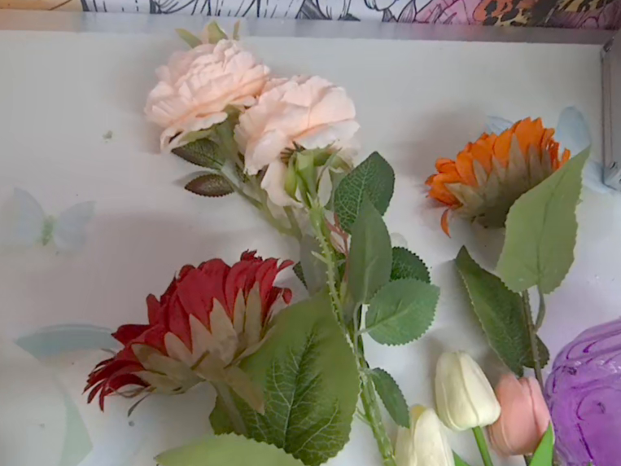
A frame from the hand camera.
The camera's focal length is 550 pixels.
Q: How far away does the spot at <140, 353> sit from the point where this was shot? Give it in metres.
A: around 0.226 metres
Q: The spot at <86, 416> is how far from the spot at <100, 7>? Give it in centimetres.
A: around 26.0 centimetres
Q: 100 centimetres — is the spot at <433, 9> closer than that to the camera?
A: yep
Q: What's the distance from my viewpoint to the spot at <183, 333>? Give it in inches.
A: around 9.1 inches
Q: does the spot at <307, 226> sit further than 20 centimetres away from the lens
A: yep
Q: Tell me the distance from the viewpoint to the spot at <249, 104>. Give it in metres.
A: around 0.312 metres
